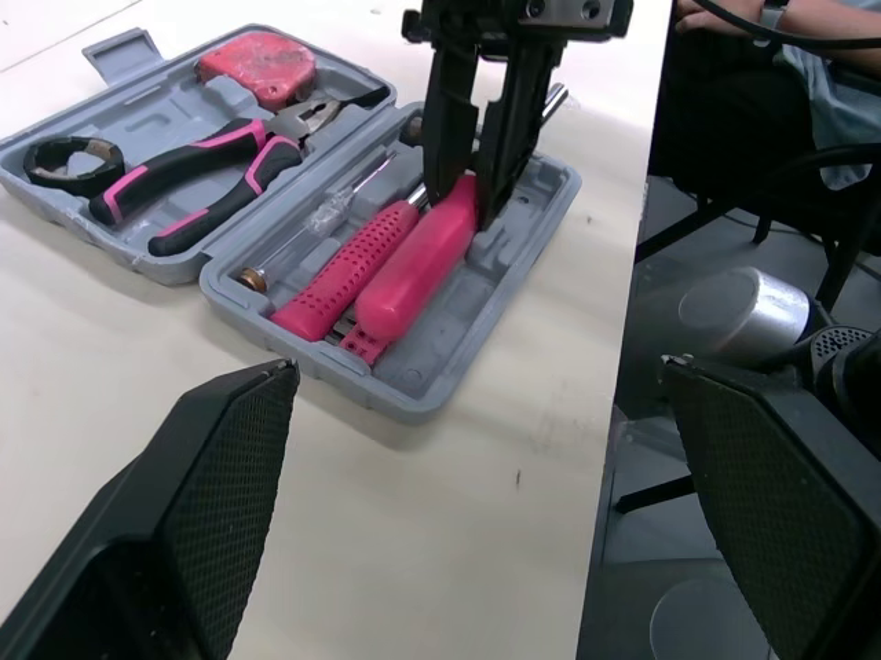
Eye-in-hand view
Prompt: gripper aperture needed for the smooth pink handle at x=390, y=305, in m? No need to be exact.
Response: 0.02 m

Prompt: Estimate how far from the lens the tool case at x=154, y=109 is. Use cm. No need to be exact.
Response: 30 cm

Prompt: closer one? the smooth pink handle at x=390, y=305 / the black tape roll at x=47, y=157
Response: The smooth pink handle

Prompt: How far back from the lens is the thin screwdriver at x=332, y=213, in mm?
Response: 271 mm

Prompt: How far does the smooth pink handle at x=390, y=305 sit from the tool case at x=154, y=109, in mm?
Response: 207 mm

